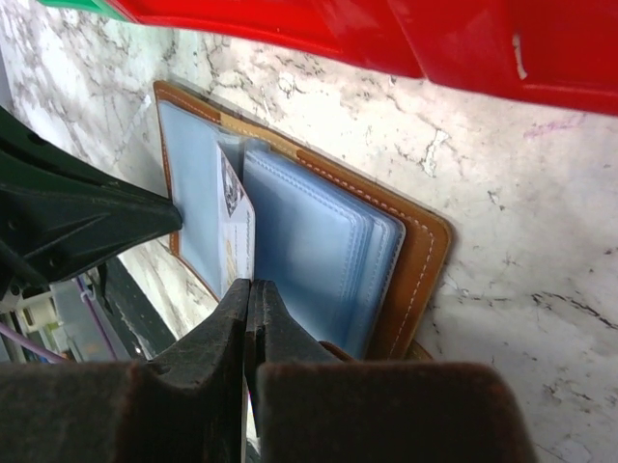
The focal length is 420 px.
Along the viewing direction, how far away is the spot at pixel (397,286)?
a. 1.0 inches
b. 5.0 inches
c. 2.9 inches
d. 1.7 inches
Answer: b
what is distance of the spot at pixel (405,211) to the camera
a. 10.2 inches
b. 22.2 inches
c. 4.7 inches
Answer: c
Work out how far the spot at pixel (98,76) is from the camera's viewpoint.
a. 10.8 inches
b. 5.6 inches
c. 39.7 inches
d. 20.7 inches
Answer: a
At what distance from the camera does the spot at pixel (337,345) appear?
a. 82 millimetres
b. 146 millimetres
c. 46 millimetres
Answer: b
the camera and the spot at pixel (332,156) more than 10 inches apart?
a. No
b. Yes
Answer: a
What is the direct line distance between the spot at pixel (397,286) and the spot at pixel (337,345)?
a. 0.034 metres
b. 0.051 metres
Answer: a
